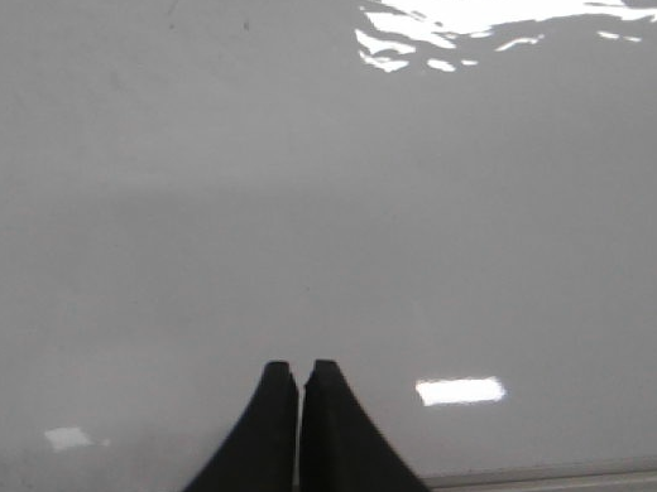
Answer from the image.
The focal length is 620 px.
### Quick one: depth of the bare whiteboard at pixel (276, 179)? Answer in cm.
around 16.2 cm

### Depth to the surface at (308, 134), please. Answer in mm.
around 163 mm

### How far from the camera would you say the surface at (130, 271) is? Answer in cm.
around 16.2 cm

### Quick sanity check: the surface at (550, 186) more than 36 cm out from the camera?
no

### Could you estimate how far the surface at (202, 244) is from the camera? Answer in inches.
around 6.4 in

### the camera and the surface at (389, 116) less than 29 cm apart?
yes

